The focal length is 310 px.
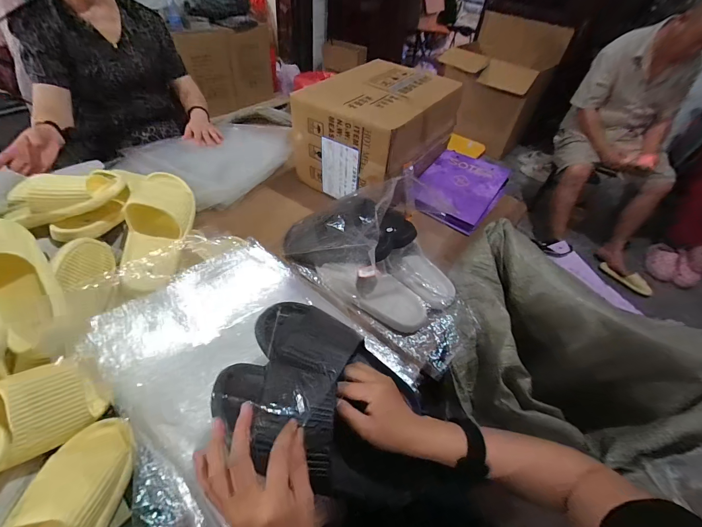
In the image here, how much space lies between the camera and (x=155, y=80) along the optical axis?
39.60 inches

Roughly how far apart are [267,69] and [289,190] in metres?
1.705

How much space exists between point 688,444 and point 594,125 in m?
1.299

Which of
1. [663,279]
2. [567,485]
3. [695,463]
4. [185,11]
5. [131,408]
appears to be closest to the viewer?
[567,485]

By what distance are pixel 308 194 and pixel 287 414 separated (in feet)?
2.021

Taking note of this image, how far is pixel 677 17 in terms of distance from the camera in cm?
115.8

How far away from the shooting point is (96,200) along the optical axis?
526mm

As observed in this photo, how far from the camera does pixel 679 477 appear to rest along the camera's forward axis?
1.799 ft

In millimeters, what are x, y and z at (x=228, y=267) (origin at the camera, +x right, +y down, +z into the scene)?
(-231, 8, 590)

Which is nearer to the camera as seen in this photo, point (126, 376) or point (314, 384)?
point (314, 384)

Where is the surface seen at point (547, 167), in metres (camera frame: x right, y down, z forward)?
(1.243, -0.602, 1.970)

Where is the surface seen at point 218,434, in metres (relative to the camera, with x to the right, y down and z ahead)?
(-0.125, 0.161, 0.295)

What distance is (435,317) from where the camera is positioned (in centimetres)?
60.6

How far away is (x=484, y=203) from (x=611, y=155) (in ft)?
3.151

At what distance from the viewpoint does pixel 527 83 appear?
170.8cm

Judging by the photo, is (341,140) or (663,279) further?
(663,279)

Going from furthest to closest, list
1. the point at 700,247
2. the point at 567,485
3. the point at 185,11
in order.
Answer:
the point at 185,11, the point at 700,247, the point at 567,485

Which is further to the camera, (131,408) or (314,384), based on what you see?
(131,408)

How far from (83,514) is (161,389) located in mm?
141

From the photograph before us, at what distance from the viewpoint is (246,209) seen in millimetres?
777

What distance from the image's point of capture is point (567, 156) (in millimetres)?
1415

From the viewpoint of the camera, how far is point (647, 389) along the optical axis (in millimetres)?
596

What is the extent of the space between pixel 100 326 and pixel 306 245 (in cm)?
35.2
